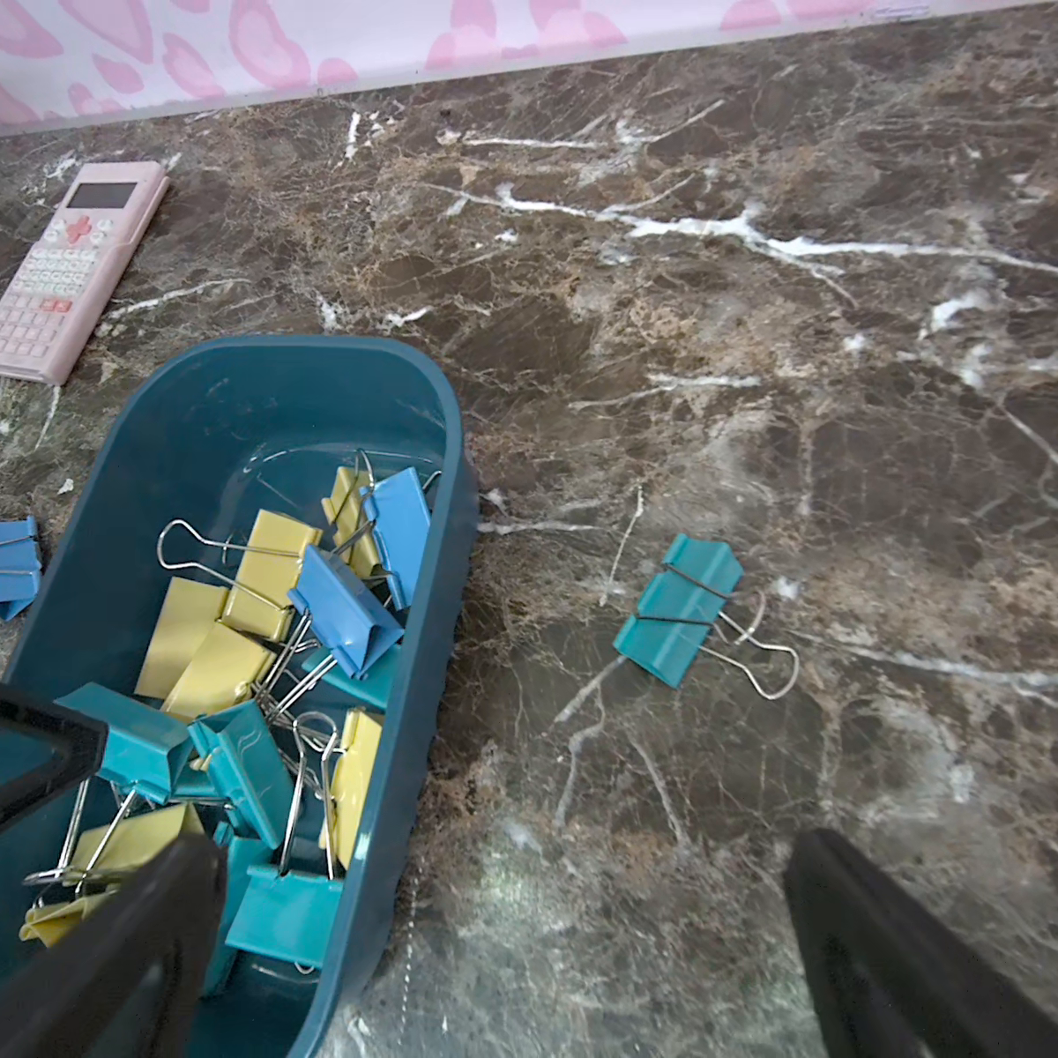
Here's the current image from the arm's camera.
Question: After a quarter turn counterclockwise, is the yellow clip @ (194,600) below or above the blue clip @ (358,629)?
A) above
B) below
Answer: B

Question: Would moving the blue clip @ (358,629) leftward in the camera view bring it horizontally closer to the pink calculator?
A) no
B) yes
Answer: B

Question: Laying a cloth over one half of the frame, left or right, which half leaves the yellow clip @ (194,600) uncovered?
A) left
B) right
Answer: B

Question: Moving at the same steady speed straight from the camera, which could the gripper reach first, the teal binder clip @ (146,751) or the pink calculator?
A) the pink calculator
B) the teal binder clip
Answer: B

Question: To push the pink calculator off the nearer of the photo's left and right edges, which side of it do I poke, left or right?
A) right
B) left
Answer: A

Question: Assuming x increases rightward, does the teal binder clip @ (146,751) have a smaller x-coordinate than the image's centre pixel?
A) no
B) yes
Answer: B

